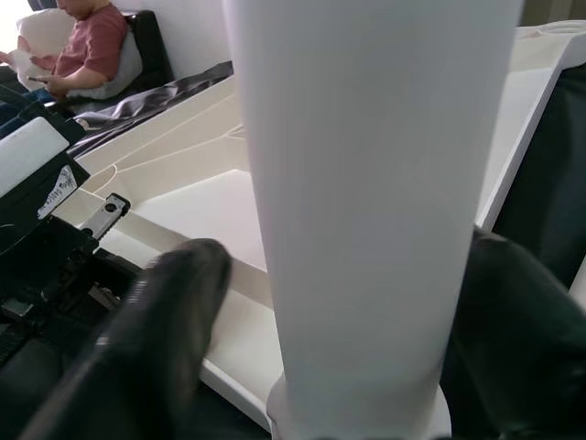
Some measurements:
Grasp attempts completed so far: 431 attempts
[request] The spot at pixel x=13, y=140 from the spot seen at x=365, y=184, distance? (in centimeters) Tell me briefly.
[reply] Looks like 13.0 cm.
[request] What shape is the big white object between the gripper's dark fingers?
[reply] Rounded column, narrower towards the bottom
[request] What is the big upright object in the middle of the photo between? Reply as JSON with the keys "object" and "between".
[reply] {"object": "big white upright object", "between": "the gripper's two dark fingers"}
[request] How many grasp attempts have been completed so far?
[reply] So far, 431 grasp attempts have been completed.
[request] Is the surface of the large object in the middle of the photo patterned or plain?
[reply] Plain and smooth
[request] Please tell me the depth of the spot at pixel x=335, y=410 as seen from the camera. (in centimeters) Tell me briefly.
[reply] About 7.8 cm from the camera.
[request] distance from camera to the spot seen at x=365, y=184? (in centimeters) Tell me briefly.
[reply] The depth is 5.6 cm.
